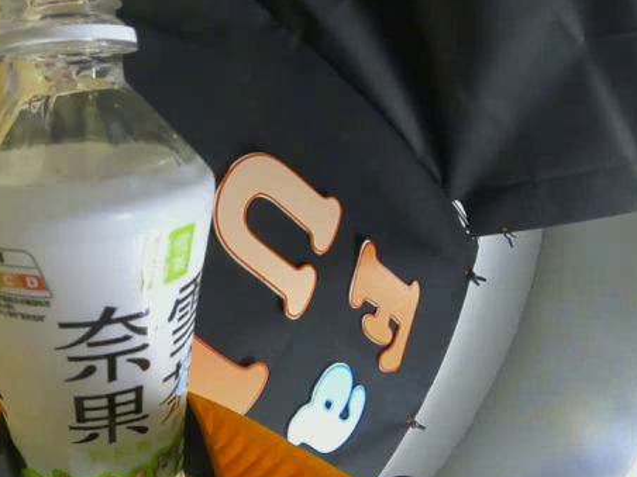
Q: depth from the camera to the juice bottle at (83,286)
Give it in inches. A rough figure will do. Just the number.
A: 3
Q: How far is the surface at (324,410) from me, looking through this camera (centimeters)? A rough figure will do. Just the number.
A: 95
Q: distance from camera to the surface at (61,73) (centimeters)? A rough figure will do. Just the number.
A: 7
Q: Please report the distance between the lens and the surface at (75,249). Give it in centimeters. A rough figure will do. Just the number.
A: 6
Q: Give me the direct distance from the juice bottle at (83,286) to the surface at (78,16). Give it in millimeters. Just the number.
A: 57
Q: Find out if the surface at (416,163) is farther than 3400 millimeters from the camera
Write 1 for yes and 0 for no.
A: 0
